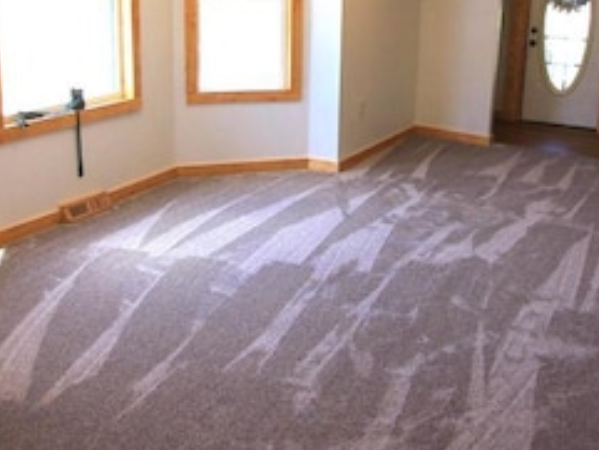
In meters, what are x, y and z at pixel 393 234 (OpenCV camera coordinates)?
(0.57, 0.04, 4.42)

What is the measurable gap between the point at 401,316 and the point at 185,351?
3.27 ft

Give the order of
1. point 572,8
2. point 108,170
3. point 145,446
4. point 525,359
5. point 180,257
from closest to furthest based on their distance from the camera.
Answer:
point 145,446 → point 525,359 → point 180,257 → point 108,170 → point 572,8

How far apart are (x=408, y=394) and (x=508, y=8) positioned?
207 inches

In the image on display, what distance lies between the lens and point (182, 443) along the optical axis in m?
2.64

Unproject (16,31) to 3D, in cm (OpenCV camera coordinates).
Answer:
(-158, -109, 401)

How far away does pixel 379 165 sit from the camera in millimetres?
5817

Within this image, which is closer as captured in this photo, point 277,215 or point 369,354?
point 369,354

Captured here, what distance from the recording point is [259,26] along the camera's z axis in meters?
5.19

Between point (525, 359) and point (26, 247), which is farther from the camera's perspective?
point (26, 247)

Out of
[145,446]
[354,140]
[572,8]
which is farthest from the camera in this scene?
[572,8]

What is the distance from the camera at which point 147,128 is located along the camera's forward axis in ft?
16.4

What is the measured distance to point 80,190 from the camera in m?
4.60

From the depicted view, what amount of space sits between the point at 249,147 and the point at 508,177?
1.97 metres

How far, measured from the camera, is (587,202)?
5036mm

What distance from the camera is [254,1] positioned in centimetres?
509

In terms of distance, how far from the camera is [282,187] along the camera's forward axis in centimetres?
520

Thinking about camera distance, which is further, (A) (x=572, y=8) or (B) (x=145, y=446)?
(A) (x=572, y=8)

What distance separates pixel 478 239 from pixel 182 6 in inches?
97.4

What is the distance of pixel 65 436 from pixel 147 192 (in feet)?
8.44

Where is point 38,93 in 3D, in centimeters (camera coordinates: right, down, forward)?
(-152, -78, 424)

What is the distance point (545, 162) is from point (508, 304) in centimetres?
272

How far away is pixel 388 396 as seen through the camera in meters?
2.91
